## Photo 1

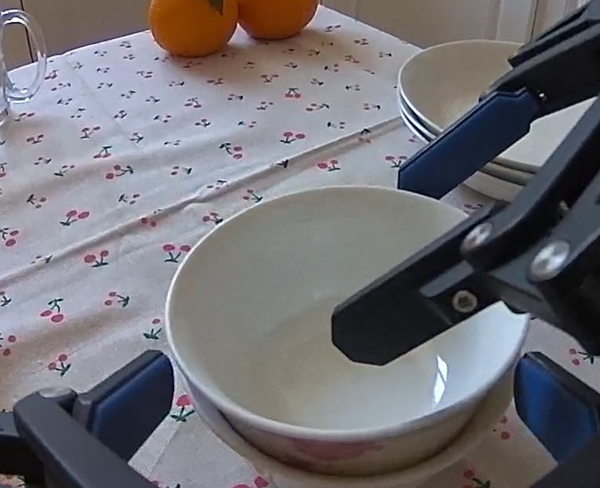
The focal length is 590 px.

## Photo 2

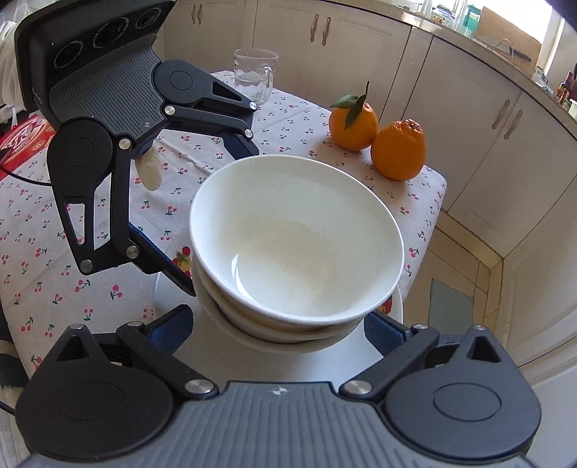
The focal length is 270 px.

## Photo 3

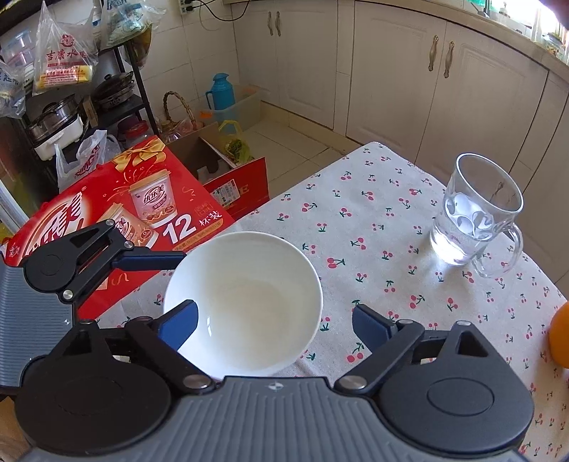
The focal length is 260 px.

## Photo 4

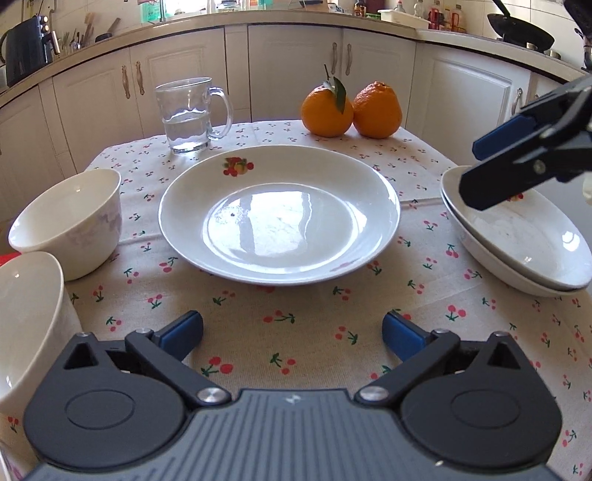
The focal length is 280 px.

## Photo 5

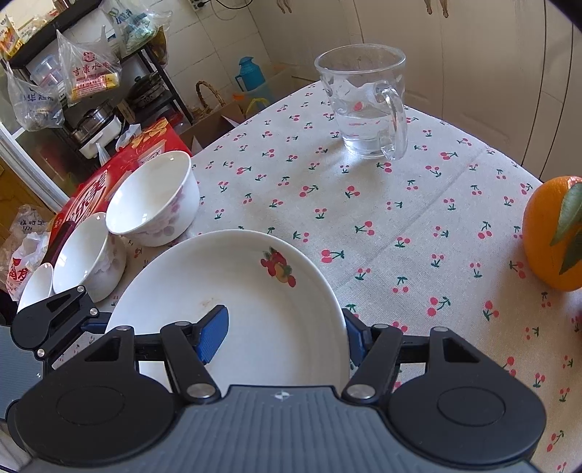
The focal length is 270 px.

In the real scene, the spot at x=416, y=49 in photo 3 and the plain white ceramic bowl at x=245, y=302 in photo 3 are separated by 99.0 centimetres, point to point.
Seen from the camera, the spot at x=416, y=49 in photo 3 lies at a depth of 63.9 centimetres.
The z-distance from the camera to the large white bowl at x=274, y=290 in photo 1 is 19.4 centimetres.
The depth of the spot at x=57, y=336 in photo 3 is 11.1 centimetres.
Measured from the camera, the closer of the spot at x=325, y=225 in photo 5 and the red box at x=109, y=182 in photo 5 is the spot at x=325, y=225 in photo 5.
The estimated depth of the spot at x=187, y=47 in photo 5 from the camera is 118.3 centimetres.
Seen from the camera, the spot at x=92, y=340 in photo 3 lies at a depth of 6.5 centimetres.
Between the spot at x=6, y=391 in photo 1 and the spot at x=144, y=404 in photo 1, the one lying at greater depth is the spot at x=6, y=391 in photo 1.
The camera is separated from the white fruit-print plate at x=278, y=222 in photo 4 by 22.3 centimetres.
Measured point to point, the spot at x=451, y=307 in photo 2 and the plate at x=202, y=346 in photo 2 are 100.9 centimetres apart.
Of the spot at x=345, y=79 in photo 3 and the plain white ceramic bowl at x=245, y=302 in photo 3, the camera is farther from the spot at x=345, y=79 in photo 3.
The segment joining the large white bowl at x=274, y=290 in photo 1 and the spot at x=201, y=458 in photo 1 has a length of 7.2 centimetres.
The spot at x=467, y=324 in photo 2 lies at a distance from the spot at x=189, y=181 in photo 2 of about 107.1 centimetres.
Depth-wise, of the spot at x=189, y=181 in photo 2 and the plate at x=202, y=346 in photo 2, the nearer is the plate at x=202, y=346 in photo 2.
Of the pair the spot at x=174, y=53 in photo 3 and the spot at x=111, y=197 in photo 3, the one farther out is the spot at x=174, y=53 in photo 3.
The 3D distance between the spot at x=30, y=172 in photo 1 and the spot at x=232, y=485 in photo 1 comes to 25.6 centimetres.
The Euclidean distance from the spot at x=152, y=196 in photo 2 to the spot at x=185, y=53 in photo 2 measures 171.2 centimetres.
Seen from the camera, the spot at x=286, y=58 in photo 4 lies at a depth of 88.9 centimetres.
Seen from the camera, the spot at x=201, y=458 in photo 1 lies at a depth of 20.8 centimetres.
